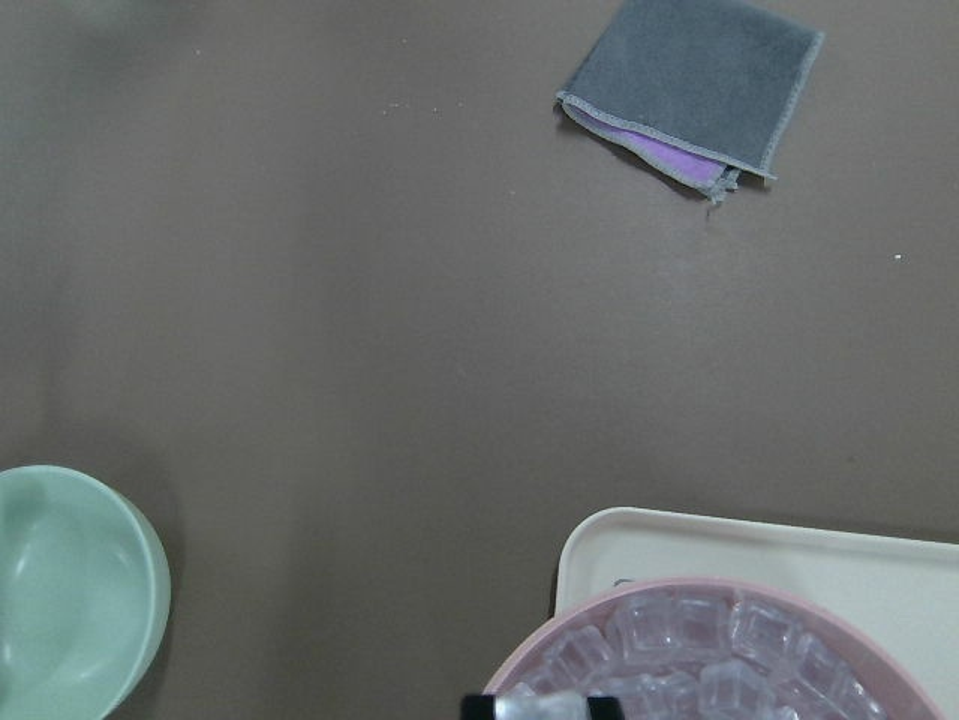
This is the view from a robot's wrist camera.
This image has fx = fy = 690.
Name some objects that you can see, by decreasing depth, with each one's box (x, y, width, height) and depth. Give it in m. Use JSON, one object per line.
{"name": "gray cloth", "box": [557, 0, 266, 200], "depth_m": 0.424}
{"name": "mint green bowl", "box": [0, 465, 171, 255], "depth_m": 0.371}
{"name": "white tray", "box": [556, 508, 403, 210], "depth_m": 0.347}
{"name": "clear plastic ice cube", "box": [671, 592, 60, 71], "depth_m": 0.287}
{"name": "clear plastic ice cube", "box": [545, 626, 69, 58], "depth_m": 0.287}
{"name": "clear plastic ice cube", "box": [500, 681, 36, 17], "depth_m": 0.287}
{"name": "clear plastic ice cube", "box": [605, 592, 69, 76], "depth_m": 0.286}
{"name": "clear plastic ice cube", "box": [731, 598, 71, 72], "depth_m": 0.281}
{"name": "clear plastic ice cube", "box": [770, 633, 81, 81], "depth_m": 0.277}
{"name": "pink bowl", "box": [485, 578, 461, 142], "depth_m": 0.259}

